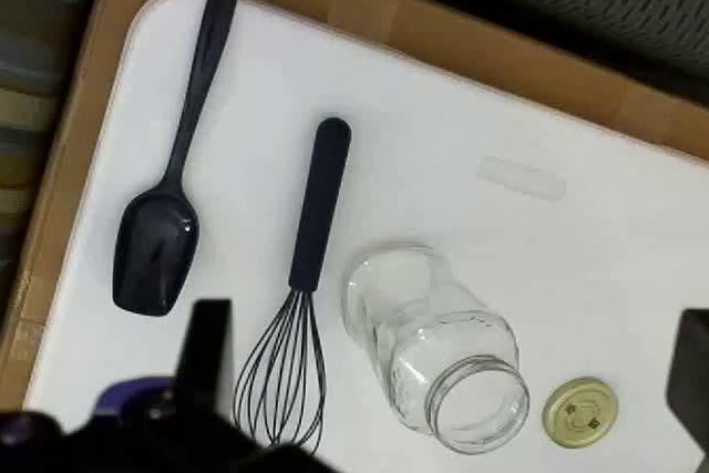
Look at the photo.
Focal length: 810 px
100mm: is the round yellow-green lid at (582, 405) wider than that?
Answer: no
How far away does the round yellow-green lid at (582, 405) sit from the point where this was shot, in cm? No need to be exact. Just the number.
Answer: 70
